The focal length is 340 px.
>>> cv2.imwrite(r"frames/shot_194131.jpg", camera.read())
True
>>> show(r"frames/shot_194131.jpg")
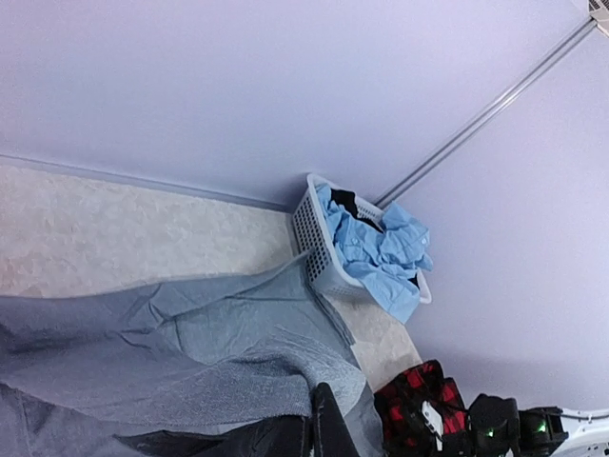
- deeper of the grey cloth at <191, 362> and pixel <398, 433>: pixel <398, 433>
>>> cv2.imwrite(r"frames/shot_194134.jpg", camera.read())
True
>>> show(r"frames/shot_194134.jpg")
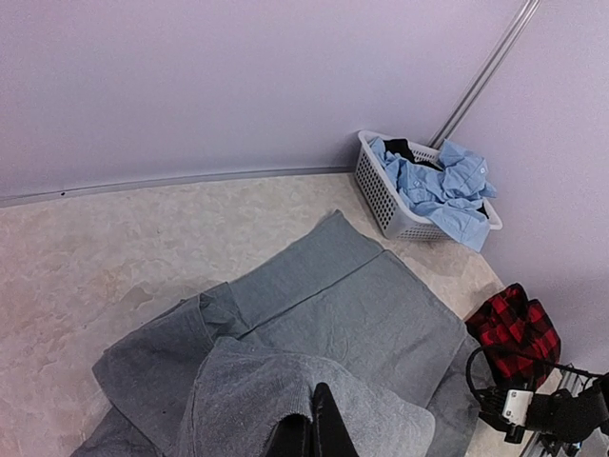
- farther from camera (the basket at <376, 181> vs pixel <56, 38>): the basket at <376, 181>
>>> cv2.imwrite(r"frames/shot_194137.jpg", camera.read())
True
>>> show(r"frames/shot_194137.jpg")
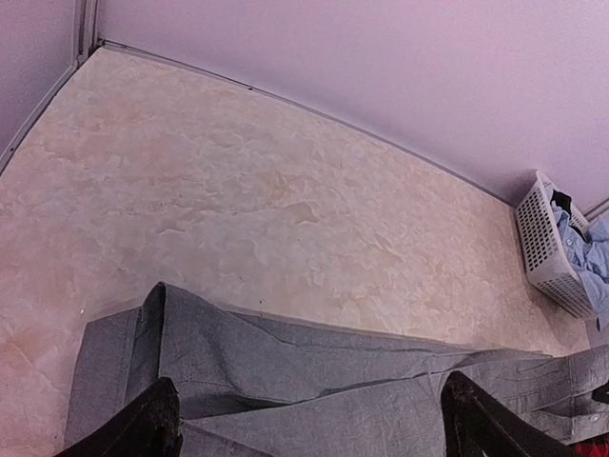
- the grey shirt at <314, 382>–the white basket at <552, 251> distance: 19.0 inches
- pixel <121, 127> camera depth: 12.9 inches
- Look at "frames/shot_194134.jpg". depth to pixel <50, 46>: 11.1 inches
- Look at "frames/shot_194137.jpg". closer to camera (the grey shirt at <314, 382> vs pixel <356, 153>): the grey shirt at <314, 382>
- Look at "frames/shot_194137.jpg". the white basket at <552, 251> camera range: 18.9 inches
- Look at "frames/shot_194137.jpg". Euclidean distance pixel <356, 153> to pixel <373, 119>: 3.8 inches
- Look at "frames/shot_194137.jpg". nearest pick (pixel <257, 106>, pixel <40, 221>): pixel <40, 221>
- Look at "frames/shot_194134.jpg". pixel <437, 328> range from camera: 21.5 inches
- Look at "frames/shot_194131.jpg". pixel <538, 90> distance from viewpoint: 26.6 inches
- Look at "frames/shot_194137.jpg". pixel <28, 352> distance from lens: 7.4 inches
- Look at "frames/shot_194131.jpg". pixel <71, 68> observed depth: 12.0 inches
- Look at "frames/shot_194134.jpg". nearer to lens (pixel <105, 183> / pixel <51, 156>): pixel <51, 156>
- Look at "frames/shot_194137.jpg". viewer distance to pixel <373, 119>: 21.0 inches
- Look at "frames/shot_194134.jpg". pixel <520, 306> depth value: 25.2 inches
